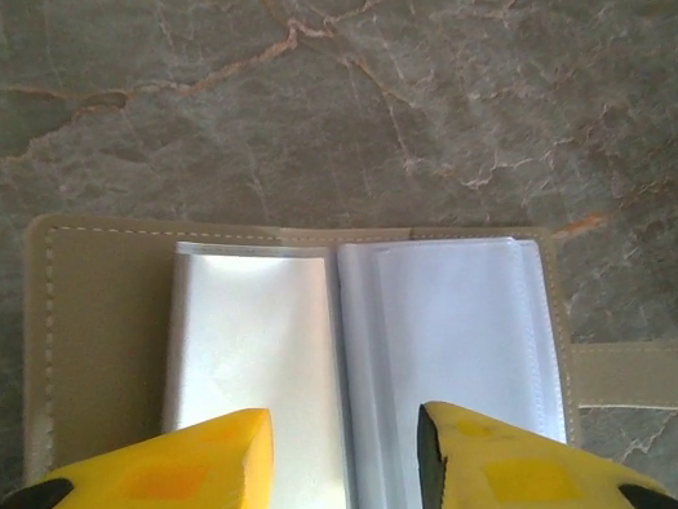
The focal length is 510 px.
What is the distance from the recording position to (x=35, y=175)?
0.12 m

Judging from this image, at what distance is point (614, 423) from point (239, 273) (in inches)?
5.87

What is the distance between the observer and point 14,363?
0.357ft

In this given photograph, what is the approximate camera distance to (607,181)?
200 millimetres

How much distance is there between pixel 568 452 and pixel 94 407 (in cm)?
9.7

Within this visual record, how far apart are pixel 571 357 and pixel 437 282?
0.07 meters

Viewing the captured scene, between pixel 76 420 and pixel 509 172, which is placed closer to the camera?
pixel 76 420

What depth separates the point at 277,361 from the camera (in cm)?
12.3

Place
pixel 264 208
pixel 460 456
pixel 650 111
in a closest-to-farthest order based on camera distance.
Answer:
pixel 460 456 → pixel 264 208 → pixel 650 111

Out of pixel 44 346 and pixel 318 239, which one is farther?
pixel 318 239

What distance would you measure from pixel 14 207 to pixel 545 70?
18.3 centimetres

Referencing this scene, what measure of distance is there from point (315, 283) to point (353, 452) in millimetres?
45

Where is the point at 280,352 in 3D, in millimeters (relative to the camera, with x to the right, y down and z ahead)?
(-14, 24, 123)

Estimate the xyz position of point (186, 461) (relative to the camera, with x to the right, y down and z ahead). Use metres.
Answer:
(-0.022, 0.029, 0.072)

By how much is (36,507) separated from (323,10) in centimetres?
14.4

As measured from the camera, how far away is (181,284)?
11.6 cm

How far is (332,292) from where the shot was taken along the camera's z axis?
0.450ft

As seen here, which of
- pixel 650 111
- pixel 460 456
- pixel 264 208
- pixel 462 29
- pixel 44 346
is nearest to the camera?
pixel 460 456

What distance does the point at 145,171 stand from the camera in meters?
0.12

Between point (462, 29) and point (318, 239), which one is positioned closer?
point (318, 239)

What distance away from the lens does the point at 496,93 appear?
0.592 ft

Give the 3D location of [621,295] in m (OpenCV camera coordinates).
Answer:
(0.109, 0.016, 0.195)

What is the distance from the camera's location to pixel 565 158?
192mm
